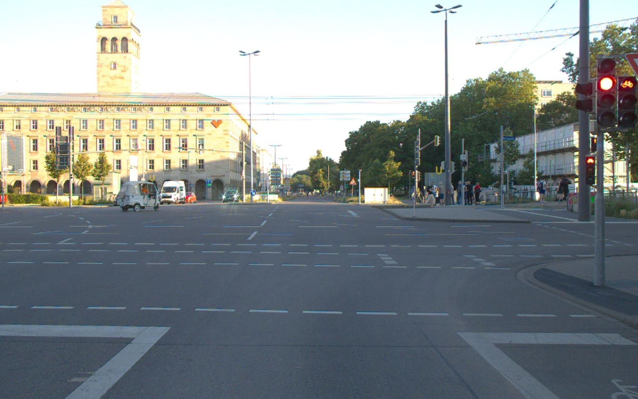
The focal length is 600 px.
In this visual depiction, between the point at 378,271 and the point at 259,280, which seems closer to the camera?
the point at 259,280

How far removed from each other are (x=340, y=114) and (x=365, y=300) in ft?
93.0

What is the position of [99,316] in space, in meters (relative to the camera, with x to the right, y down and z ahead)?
(-2.65, 1.35, 7.25)

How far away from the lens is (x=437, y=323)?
7204 mm

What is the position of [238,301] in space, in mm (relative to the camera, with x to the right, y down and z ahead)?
(-1128, 1352, 8364)

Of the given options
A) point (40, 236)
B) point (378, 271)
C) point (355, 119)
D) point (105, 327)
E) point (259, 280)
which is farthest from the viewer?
point (355, 119)

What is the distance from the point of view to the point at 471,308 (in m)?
8.18

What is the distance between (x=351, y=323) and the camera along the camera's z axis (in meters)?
7.14

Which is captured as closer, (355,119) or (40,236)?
(40,236)

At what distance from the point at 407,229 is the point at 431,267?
8.94 metres

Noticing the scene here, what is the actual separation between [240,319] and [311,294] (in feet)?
6.35

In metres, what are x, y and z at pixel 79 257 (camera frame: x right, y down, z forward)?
(-5.27, 1.22, 13.14)

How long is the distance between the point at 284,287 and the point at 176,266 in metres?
3.27

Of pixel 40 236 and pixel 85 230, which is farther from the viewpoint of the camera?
pixel 85 230

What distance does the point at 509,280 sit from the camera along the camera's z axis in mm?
10690

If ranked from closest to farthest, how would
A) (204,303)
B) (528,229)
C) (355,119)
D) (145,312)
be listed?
(145,312) → (204,303) → (528,229) → (355,119)

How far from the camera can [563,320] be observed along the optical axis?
7.46m

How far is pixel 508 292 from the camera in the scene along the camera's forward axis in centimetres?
940

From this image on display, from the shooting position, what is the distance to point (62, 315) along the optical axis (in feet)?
23.9

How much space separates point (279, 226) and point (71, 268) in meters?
11.8

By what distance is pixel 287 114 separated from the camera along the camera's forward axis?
118 feet

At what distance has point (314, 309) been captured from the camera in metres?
7.94

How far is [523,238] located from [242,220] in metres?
12.7
